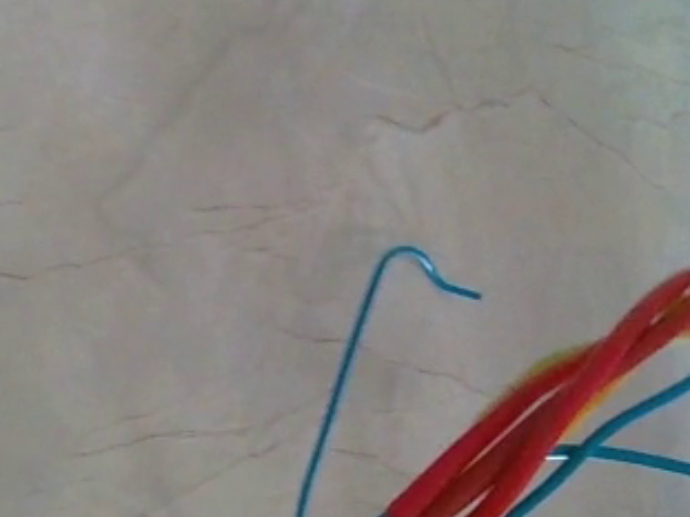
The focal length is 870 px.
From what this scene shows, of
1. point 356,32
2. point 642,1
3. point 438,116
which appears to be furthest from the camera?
point 642,1

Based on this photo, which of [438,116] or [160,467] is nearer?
[160,467]

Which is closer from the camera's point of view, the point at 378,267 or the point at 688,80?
the point at 378,267

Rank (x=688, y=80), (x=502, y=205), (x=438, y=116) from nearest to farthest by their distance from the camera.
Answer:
(x=438, y=116) → (x=502, y=205) → (x=688, y=80)

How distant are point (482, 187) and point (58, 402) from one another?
0.422ft

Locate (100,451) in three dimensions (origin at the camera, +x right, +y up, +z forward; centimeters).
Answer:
(-4.2, -3.3, 14.6)

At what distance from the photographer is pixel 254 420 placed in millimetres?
173

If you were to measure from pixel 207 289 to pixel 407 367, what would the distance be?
6.6 cm

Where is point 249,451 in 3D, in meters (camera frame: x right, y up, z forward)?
(-0.019, -0.039, 0.173)

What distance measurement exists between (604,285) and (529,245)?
0.159ft

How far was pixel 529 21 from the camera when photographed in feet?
0.793

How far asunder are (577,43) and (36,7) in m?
0.173

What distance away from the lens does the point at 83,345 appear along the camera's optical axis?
0.468ft

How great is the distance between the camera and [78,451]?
14.3cm

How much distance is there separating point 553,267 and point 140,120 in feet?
0.487

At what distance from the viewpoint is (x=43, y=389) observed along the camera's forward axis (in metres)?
0.137

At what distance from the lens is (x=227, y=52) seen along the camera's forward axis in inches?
6.42

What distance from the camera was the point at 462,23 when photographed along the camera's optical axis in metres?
0.219

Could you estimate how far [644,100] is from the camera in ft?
0.974

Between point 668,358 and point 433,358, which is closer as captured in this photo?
point 433,358

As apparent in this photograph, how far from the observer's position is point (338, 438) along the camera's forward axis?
0.193m

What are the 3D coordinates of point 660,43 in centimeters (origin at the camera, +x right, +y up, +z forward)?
(10.3, 7.0, 30.3)

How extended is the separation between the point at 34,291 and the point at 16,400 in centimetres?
1.8
